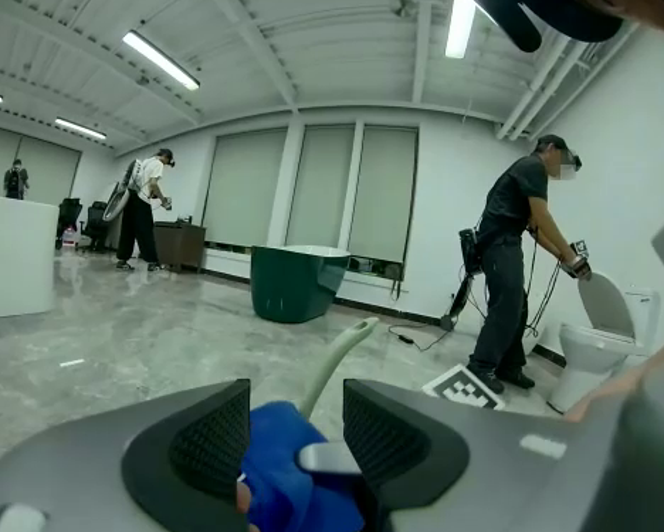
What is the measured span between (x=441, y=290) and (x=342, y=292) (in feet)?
3.934

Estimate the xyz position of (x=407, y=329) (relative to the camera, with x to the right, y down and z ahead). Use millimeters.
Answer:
(730, 596, 1950)

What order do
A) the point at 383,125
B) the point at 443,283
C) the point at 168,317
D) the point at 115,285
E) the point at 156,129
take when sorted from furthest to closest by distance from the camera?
the point at 156,129, the point at 383,125, the point at 443,283, the point at 115,285, the point at 168,317

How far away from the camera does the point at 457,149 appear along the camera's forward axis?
2.472m

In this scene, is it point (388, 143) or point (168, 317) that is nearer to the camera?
point (168, 317)

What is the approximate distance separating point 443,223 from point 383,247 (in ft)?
2.585

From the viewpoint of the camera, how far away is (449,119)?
2.498m

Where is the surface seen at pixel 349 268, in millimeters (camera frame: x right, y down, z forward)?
(238, 36, 2860)

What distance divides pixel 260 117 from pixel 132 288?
3.203 meters

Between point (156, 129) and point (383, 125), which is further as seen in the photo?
point (156, 129)

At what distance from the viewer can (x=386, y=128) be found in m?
2.779

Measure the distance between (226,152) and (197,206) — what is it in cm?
107.8

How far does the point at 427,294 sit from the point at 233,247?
2.895m

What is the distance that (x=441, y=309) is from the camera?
2430 millimetres

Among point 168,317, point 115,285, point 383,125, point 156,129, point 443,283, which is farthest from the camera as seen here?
point 156,129

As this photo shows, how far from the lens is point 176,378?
545mm

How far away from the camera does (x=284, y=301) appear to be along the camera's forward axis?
4.584 feet

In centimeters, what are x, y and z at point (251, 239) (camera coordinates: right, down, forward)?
(-121.0, -42.6, 308.8)

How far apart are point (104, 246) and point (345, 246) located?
5352mm

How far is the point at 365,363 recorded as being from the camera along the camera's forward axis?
1031 millimetres

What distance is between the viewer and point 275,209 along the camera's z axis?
113.30 inches

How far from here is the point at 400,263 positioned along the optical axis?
270.1cm
